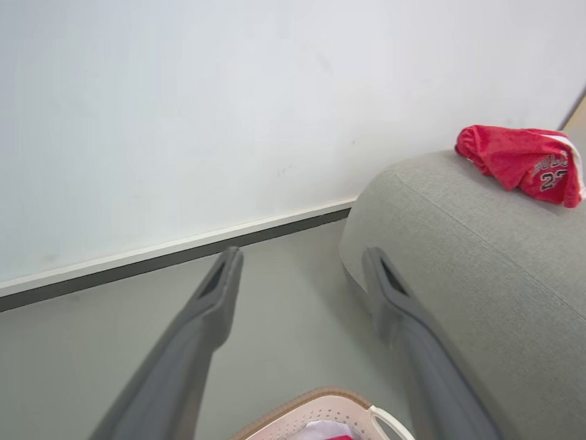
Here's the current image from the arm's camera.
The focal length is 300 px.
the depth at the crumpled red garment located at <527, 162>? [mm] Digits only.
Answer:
412
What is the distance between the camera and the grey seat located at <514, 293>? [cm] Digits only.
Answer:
36.2
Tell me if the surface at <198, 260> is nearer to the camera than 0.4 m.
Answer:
no
